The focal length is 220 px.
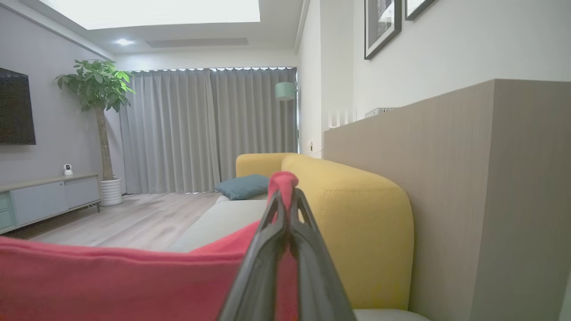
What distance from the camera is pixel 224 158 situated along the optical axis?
380.9cm

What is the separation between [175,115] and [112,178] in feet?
4.457

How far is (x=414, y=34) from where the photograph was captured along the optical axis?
102.0 cm

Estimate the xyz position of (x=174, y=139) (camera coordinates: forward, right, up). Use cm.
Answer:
(371.4, -189.1, 65.7)

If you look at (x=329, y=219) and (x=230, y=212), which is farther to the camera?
(x=230, y=212)

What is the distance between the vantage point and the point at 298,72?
353.8 cm

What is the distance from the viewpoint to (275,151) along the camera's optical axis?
150.63 inches

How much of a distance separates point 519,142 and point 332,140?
1205 mm

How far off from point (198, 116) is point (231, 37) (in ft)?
4.327

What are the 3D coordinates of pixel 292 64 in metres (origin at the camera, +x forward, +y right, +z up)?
(3.634, 0.120, 1.895)

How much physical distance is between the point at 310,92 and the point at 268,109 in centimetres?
145.7

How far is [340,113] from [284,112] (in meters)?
2.074

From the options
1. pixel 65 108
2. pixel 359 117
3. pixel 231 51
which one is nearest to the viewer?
pixel 359 117

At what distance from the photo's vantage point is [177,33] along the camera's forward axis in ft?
10.039

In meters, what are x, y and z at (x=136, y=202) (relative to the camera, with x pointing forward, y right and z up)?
(3.162, -2.171, -0.353)

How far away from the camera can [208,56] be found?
140.82 inches

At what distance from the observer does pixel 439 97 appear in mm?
539

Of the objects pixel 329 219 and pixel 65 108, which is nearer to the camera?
pixel 329 219

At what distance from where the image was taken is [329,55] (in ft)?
5.944

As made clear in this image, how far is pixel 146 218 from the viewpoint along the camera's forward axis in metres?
2.440

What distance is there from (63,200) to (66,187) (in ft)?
0.490

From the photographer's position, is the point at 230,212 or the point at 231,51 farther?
the point at 231,51

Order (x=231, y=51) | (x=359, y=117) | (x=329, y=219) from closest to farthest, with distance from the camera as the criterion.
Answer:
(x=329, y=219) < (x=359, y=117) < (x=231, y=51)
